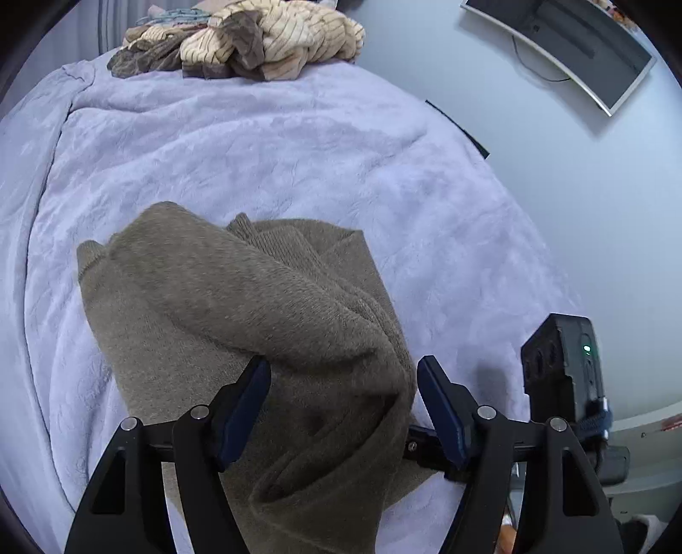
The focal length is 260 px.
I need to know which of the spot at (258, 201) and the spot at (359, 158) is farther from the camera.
spot at (359, 158)
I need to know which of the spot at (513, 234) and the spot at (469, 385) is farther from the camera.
spot at (513, 234)
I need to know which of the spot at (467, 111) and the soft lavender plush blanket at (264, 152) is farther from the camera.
spot at (467, 111)
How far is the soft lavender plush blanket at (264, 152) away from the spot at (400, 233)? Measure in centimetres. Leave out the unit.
18.2
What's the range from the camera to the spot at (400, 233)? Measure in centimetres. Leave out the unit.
28.7
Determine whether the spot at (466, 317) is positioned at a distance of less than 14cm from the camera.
no
